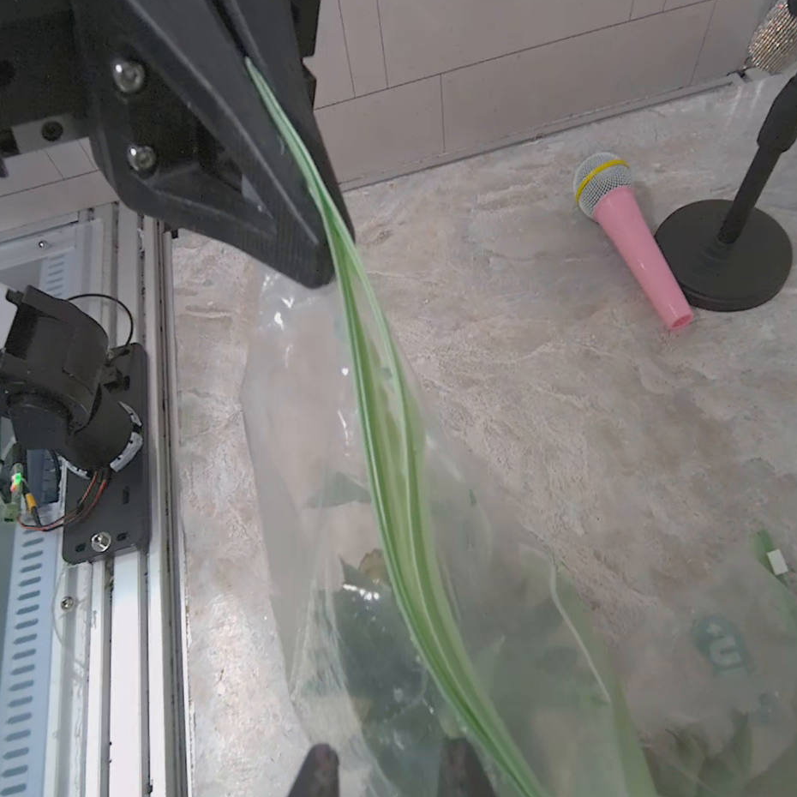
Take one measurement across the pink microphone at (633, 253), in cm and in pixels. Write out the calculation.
Physical size: about 16.8 cm
Edges: (590, 156), (666, 327)
Size in pixels = sqrt((666 - 590)^2 + (327 - 156)^2) = 187 px
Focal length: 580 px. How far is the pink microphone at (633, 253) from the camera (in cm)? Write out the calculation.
Depth = focal length * physical size / size in pixels = 580 * 16.8 / 187 = 52.1 cm
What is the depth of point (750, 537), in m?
0.419
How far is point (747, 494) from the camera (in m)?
0.433
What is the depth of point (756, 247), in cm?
51.4
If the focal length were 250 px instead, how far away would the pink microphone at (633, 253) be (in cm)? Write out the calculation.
Depth = focal length * physical size / size in pixels = 250 * 16.8 / 187 = 22.5 cm
